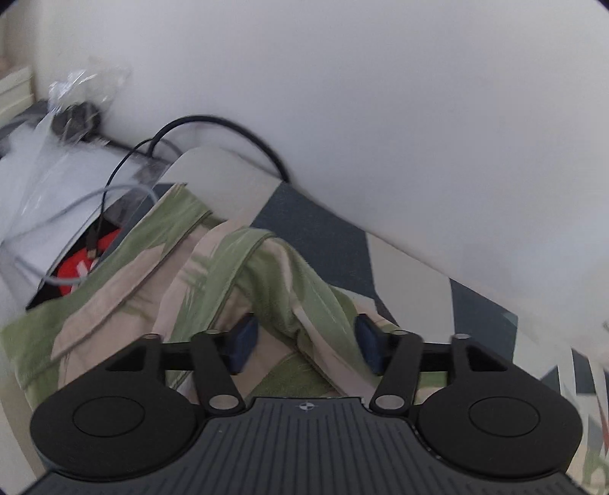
The patterned table cover at [327, 236] has a depth from the camera of 0.231 metres.
The range from the camera to pixel [430, 322] is 0.207 metres.
The direct distance between the patterned table cover at [327, 236] and pixel [420, 212] works out to 0.088 metres.
The photo places pixel [420, 212] at a depth of 0.238 metres.
How much farther pixel [115, 221] is than pixel [213, 248] from the camera: 0.033 metres.
Looking through the camera, pixel [104, 431] is about 0.040 metres away.
The distance between the lens and pixel [309, 78] is 0.182 metres.
